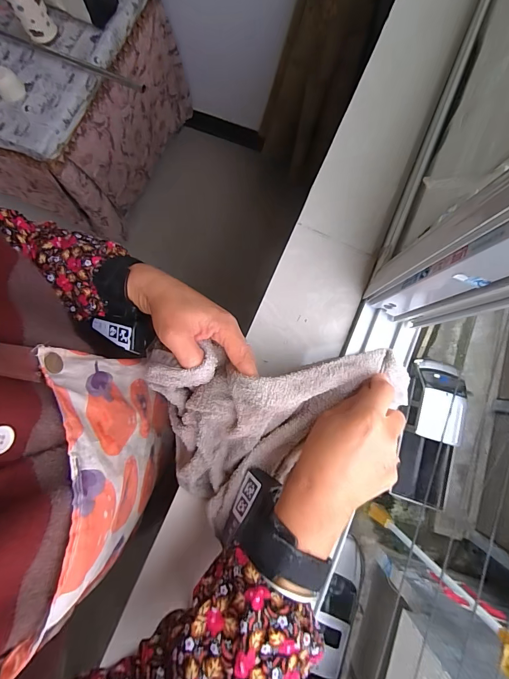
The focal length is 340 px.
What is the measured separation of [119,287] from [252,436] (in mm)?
191

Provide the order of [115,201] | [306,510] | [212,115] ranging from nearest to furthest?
1. [306,510]
2. [115,201]
3. [212,115]

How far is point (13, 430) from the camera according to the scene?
0.20 m

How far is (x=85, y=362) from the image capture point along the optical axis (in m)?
0.27

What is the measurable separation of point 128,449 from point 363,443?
203 mm

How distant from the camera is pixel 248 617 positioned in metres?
0.25

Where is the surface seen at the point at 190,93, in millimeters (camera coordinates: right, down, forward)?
(-281, -1082, 1369)

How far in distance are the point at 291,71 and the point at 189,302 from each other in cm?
107.3

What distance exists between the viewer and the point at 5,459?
0.20 meters

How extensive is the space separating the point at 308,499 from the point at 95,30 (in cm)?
122.7

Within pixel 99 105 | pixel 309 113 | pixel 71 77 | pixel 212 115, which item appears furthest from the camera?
pixel 212 115

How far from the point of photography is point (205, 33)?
1014mm

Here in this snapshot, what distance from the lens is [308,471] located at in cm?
29.9

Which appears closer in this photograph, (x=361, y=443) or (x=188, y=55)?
(x=361, y=443)

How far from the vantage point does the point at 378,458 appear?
300 mm

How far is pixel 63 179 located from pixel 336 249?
3.077 feet

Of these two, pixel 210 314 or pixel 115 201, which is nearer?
pixel 210 314

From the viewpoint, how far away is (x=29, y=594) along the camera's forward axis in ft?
0.64

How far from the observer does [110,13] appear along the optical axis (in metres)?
0.85

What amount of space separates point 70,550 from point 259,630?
0.455 ft

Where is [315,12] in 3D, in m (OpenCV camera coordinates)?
(0.155, -0.842, 0.800)

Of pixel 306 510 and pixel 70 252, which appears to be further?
pixel 70 252

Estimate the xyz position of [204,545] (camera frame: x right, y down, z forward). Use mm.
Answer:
(-52, 208, 365)
